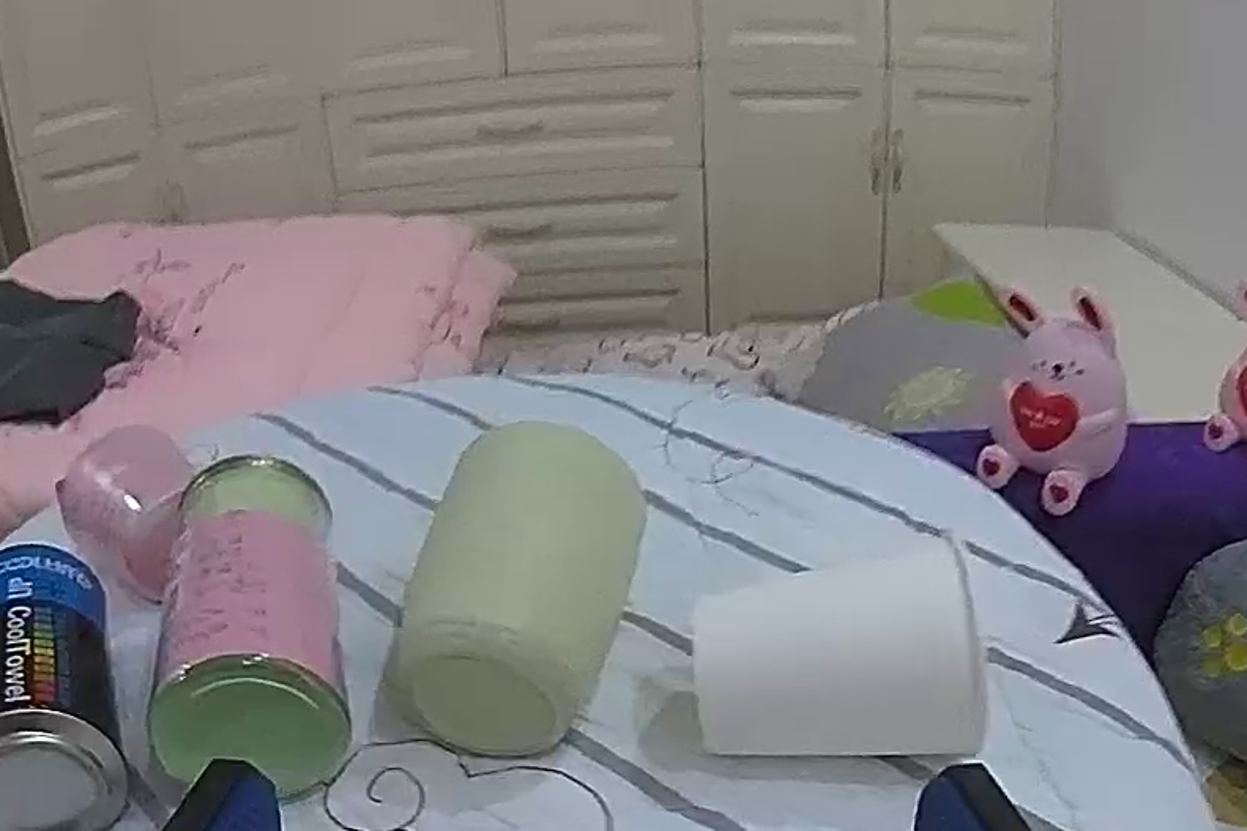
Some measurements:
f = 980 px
Query: what's the real distance the pink container @ (123, 484) to the white paper cup @ (842, 663)
Result: 302 millimeters.
Query: Wider than 40 millimeters? I mean the white paper cup @ (842, 663). Write 1 for yes and 0 for no.
Result: 1
Query: What is the longest measurement of the white paper cup @ (842, 663)?
Result: 85 millimeters.
Query: Which is closest to the camera between the pink container @ (123, 484) and the white paper cup @ (842, 663)?
Result: The white paper cup.
